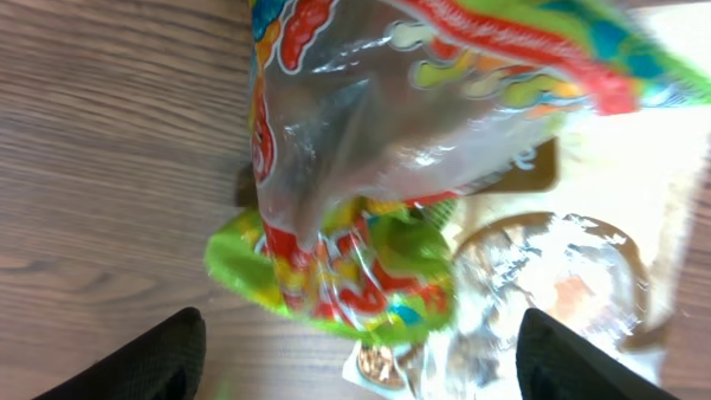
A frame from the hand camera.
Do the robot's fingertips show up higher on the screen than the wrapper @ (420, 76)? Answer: no
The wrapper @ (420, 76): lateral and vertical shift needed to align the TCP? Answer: 0.016 m to the right, then 0.057 m up
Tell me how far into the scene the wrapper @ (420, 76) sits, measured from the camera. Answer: ~0.093 m
